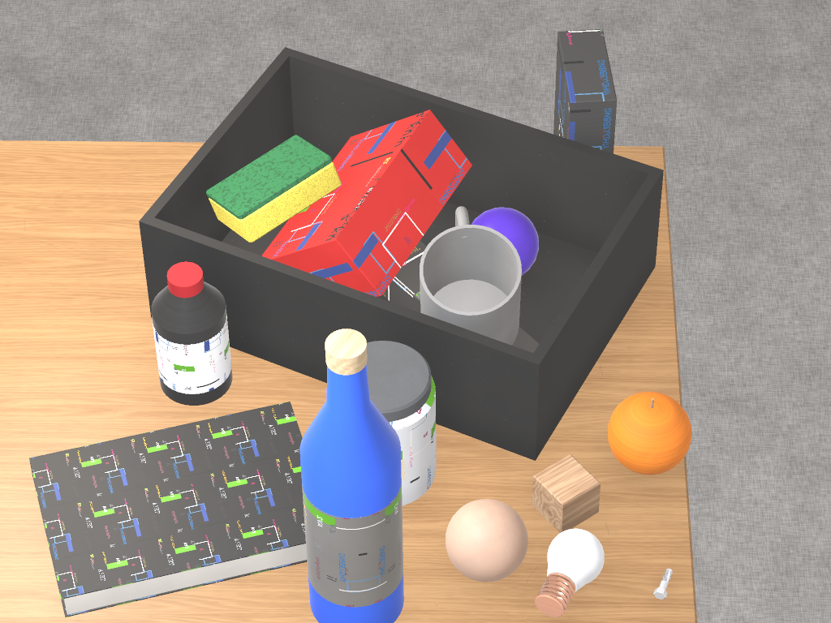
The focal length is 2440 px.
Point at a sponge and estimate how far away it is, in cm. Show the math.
Position in the image: (273, 188)
Endpoints: (221, 221), (327, 154)
Size in pixels = √((327 - 221)² + (221 - 154)²) = 125 px
True size ≈ 11.0 cm
Distance = focal length · true size / size in pixels = 2440 · 11.0 / 125 = 214.7 cm
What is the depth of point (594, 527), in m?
2.016
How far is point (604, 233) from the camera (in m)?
2.215
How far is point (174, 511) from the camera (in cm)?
200.0
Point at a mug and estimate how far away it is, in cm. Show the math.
Position in the image: (472, 280)
Endpoints: (458, 326), (492, 230)
Size in pixels = √((492 - 458)² + (326 - 230)²) = 102 px
True size ≈ 8.9 cm
Distance = focal length · true size / size in pixels = 2440 · 8.9 / 102 = 212.9 cm
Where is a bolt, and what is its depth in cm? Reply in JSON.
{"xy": [663, 585], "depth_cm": 196.4}
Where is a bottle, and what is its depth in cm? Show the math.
Position in the image: (191, 337)
Endpoints: (154, 338), (227, 329)
Size in pixels = √((227 - 154)² + (338 - 329)²) = 74 px
True size ≈ 6.3 cm
Distance = focal length · true size / size in pixels = 2440 · 6.3 / 74 = 207.7 cm
